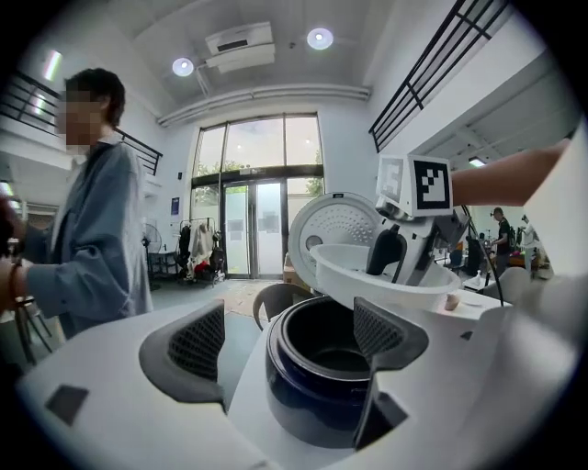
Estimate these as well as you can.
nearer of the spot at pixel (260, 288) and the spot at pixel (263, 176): spot at pixel (260, 288)
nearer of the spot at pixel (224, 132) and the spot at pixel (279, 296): spot at pixel (279, 296)
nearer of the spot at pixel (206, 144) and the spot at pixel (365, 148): spot at pixel (365, 148)
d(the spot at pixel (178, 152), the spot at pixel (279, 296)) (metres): 5.4
